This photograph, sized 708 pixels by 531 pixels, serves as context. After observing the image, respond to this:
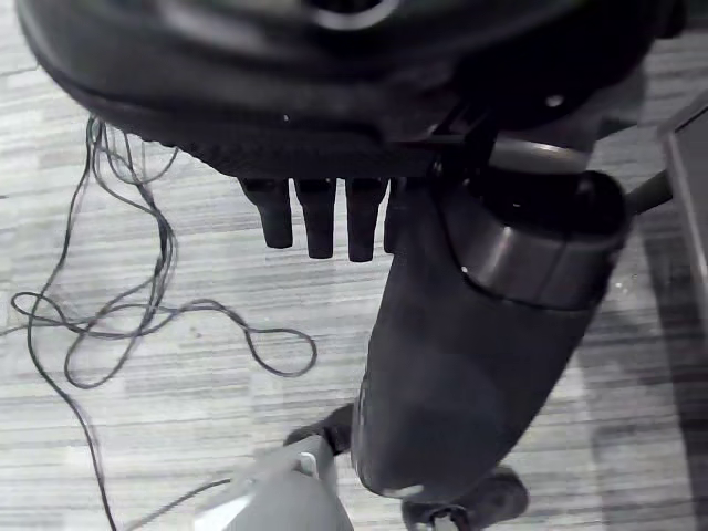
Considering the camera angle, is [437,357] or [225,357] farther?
[225,357]

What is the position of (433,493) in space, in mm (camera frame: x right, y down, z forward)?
(20, 67, 105)

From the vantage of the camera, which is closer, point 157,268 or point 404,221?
point 404,221

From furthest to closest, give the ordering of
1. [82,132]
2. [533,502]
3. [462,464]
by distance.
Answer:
[82,132] > [533,502] > [462,464]

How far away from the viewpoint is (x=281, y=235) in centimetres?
15.2

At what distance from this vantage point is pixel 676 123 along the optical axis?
1.164 feet

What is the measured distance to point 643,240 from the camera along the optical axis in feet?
1.98

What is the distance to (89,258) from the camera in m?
0.66

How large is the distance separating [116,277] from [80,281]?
0.07 metres

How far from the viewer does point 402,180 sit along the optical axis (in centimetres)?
7.8

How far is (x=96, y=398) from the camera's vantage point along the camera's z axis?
619mm

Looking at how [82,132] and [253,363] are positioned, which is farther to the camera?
[82,132]

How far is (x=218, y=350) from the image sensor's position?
621 millimetres

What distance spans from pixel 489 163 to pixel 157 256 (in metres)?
0.74

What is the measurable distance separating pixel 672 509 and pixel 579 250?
0.76 metres

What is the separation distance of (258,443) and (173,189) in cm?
51.6

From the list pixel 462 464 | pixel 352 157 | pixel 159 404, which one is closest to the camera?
pixel 352 157

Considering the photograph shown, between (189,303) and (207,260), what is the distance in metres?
0.09

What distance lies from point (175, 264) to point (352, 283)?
348mm

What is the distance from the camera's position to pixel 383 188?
10.4 cm

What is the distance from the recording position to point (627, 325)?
22.92 inches

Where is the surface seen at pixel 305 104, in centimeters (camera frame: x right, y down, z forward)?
(-1.0, -2.6, 5.1)

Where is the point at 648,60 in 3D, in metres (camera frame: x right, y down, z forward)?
(0.540, -0.422, 0.637)
